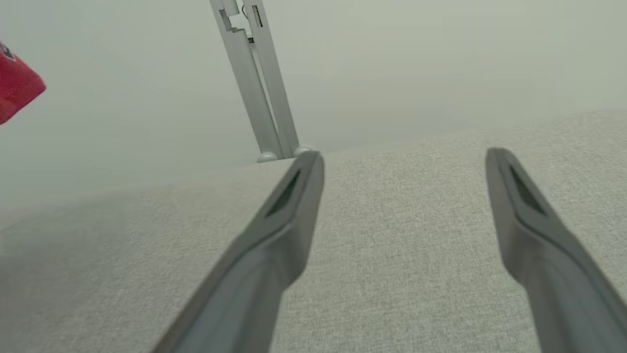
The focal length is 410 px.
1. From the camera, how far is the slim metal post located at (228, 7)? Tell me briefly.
Close to 0.665 m.
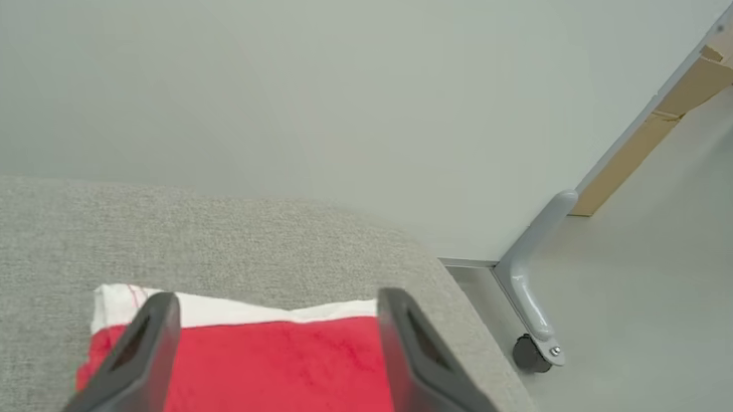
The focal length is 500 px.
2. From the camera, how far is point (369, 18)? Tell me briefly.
Close to 0.554 m.
